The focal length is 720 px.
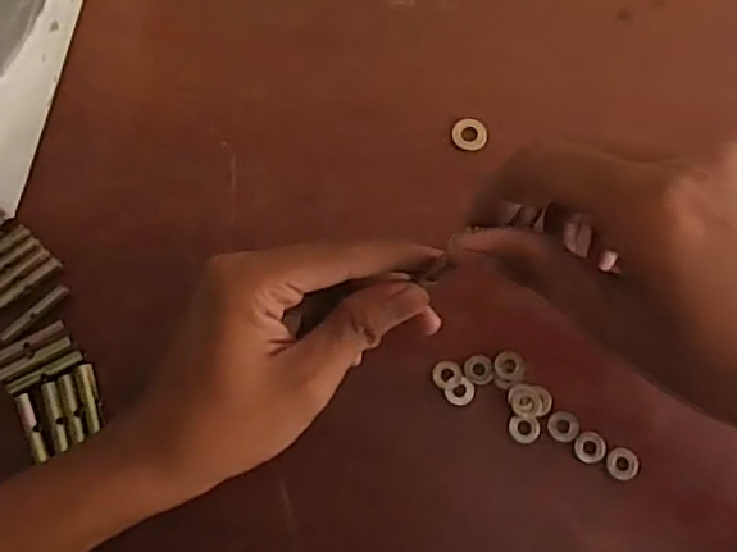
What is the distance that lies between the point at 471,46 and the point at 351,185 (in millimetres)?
98

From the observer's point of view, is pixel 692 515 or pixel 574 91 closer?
pixel 692 515

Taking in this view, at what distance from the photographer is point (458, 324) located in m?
0.332

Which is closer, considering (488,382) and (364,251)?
(364,251)

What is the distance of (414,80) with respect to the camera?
369 millimetres

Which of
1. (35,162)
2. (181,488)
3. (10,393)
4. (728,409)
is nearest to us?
(728,409)

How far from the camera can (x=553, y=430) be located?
32.5 cm

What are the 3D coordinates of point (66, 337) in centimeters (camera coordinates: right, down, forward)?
(-14.0, 2.8, 32.5)

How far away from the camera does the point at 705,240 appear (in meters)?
0.202

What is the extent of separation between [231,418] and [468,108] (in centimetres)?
19.8

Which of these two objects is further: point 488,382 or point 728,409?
point 488,382

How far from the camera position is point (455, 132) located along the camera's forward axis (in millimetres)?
359

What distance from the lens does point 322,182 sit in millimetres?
353

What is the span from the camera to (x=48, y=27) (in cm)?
31.1

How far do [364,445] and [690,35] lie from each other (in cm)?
26.8

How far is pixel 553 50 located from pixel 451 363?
0.171m

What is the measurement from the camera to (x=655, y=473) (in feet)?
1.057

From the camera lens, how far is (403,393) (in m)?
0.326

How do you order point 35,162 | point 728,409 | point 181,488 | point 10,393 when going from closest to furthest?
1. point 728,409
2. point 181,488
3. point 10,393
4. point 35,162

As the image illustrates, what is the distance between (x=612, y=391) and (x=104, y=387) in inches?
9.03

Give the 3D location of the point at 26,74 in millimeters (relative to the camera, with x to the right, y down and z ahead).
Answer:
(-150, -88, 307)

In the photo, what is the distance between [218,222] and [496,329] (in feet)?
0.467

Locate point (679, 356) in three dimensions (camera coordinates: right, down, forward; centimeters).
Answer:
(9.2, 2.4, 21.5)
